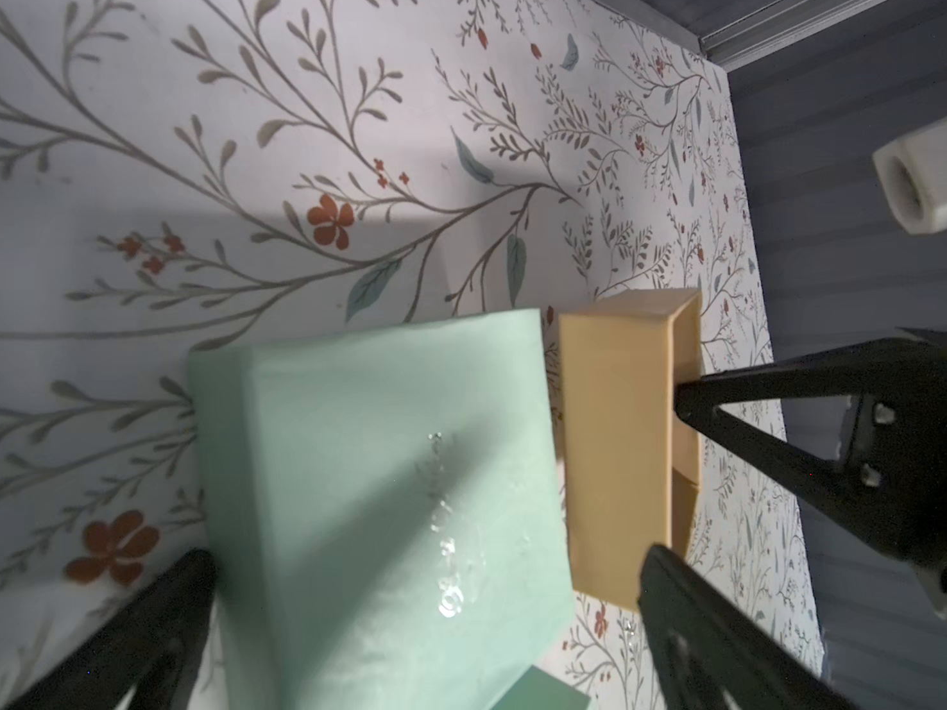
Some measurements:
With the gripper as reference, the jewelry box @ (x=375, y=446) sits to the left.
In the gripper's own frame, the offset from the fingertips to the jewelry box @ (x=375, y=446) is 1.0 cm left, 2.6 cm up and 0.7 cm forward.
